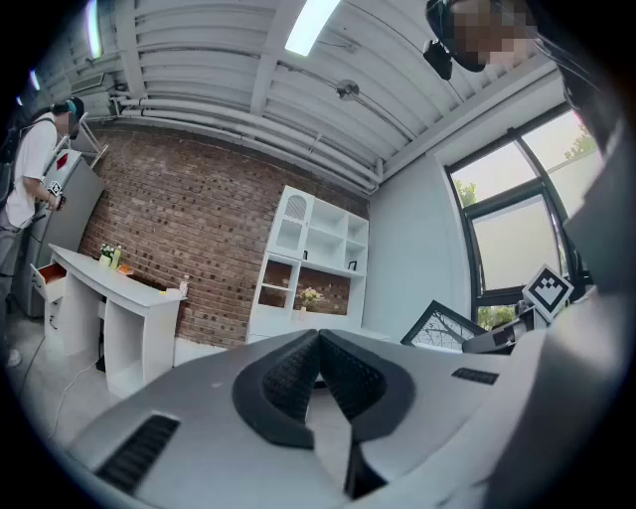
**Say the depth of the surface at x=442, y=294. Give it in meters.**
About 1.029 m

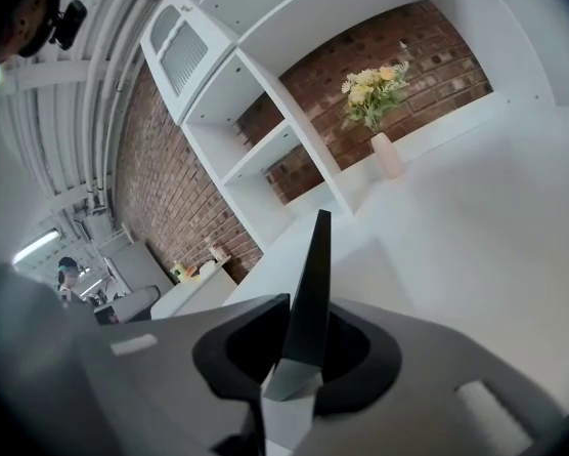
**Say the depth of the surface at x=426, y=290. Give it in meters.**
About 0.100 m

